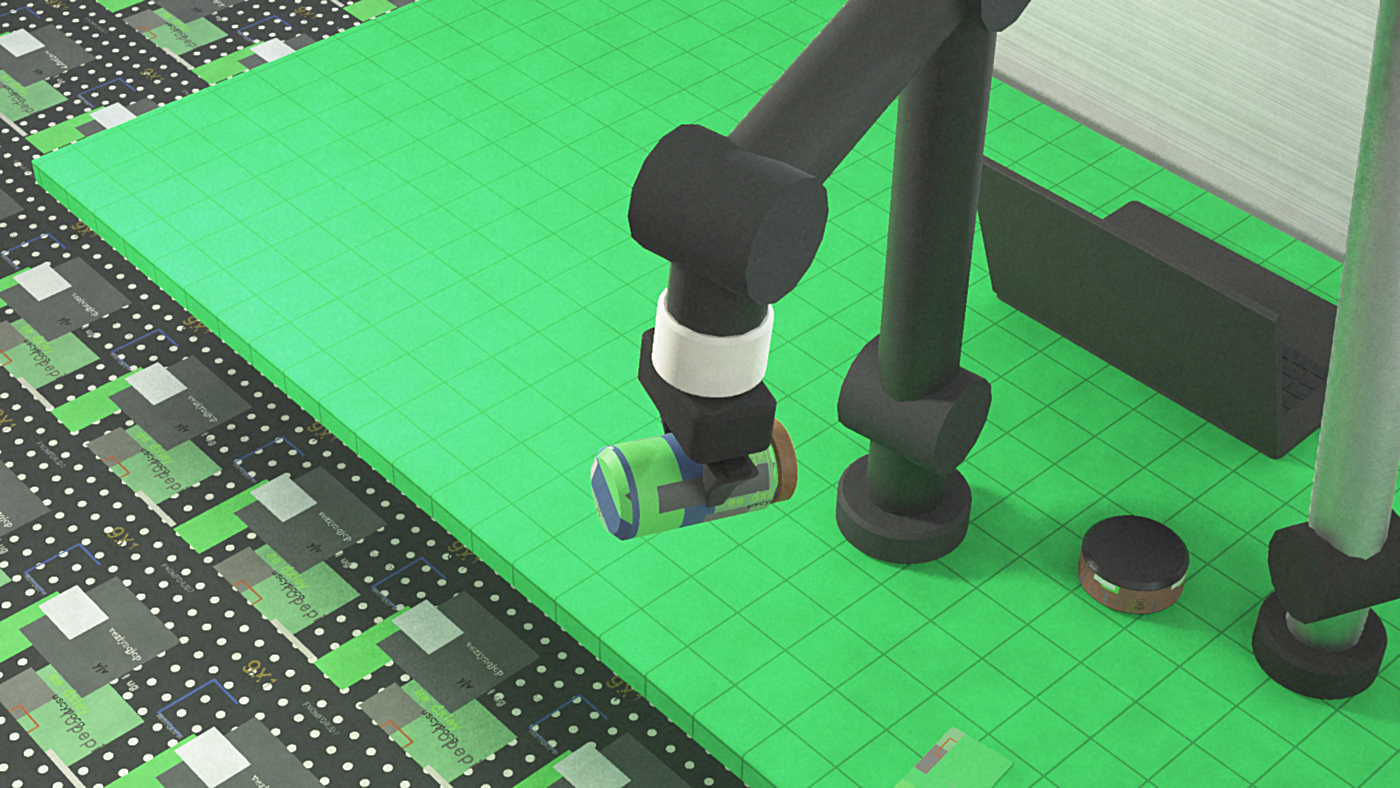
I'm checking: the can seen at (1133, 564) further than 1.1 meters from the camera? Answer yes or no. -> Yes.
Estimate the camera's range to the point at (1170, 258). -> Approx. 1.73 meters.
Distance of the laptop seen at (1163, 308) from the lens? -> Approx. 1.78 meters.
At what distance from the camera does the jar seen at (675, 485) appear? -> Approx. 1.40 meters.
